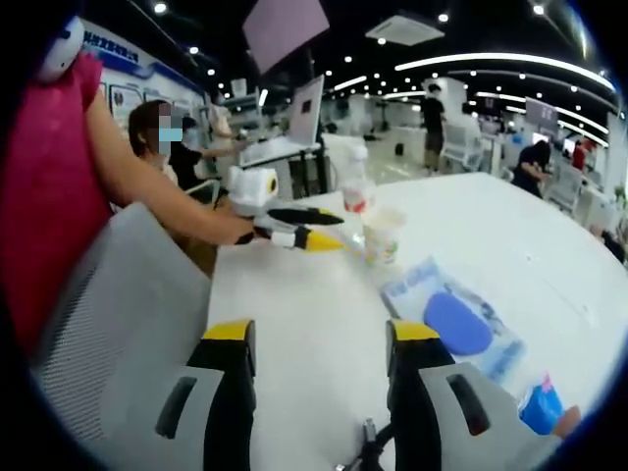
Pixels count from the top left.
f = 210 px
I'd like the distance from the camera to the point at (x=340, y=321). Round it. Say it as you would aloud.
twenty-five centimetres
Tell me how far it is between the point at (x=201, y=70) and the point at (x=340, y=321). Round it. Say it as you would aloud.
four hundred ninety-six centimetres
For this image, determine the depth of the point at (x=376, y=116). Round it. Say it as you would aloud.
four hundred thirty-seven centimetres
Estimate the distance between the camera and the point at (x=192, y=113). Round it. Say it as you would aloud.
three hundred seventeen centimetres
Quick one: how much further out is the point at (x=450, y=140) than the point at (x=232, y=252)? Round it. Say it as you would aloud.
one hundred eighty-eight centimetres
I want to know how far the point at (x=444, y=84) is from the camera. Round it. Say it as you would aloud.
three hundred twenty-five centimetres
